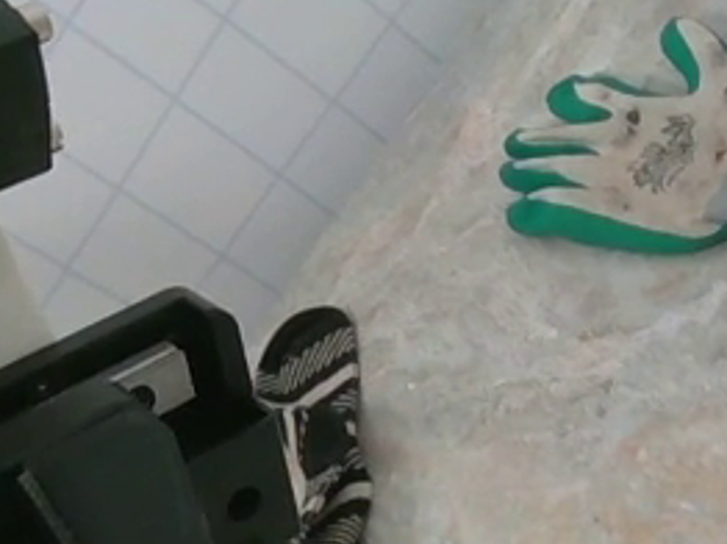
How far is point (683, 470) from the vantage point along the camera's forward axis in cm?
44.1

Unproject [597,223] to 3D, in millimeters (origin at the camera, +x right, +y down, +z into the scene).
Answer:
(116, -24, 538)

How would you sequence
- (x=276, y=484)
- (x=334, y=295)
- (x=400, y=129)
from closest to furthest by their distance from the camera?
(x=276, y=484) → (x=334, y=295) → (x=400, y=129)

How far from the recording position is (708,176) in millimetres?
497

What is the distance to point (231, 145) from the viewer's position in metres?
0.765

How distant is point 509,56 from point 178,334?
1.814 feet

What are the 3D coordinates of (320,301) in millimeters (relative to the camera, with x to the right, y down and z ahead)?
(-28, 20, 713)

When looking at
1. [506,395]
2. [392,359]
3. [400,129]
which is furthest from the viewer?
[400,129]

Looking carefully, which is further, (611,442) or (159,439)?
(611,442)

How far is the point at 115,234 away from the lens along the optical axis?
74.6 cm

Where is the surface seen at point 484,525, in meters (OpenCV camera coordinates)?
(0.057, 0.120, 0.506)

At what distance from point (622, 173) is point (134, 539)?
44.0 cm

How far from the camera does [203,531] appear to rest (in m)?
0.140

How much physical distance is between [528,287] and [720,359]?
0.134m

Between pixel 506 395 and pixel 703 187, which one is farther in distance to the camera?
pixel 506 395

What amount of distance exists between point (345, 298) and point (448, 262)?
8.9cm

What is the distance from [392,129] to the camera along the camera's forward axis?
81.8 cm

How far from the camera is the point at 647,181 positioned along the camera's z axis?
52.5 cm

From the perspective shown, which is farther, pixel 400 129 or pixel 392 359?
pixel 400 129

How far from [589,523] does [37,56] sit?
0.387 metres

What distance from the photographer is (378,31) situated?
788mm

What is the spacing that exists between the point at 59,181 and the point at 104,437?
1.967 feet

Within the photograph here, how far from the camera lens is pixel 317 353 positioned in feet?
2.164
